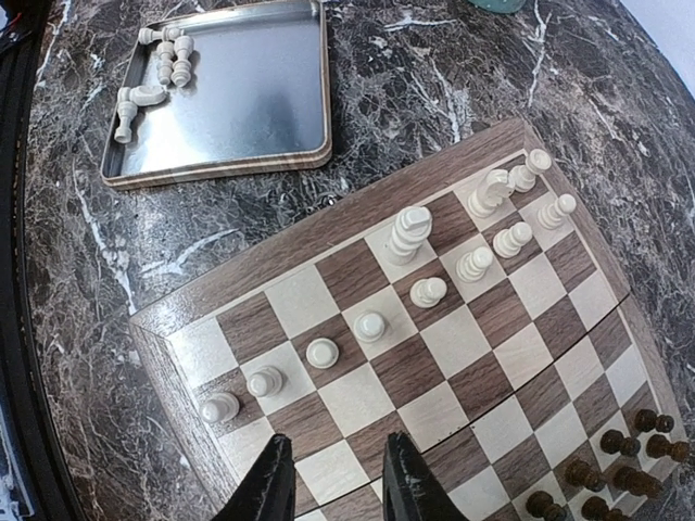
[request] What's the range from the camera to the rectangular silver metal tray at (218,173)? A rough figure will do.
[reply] 23 centimetres
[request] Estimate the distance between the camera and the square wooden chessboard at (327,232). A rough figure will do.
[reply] 20 centimetres
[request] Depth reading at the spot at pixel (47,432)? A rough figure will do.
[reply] 20 centimetres
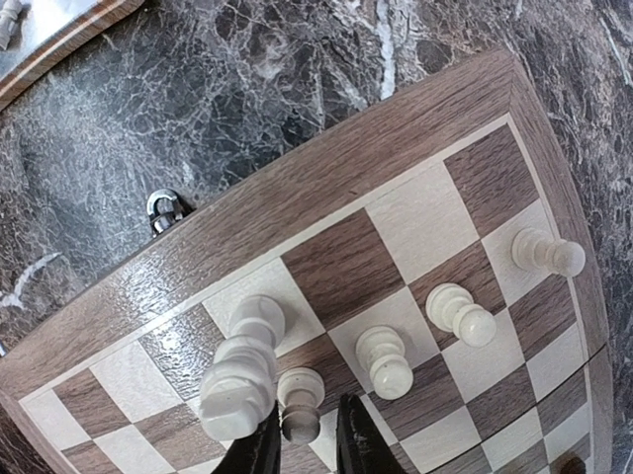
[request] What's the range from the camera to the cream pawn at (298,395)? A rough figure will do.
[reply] 10 centimetres
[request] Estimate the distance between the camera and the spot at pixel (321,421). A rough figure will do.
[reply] 11 centimetres
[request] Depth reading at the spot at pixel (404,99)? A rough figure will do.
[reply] 10 centimetres
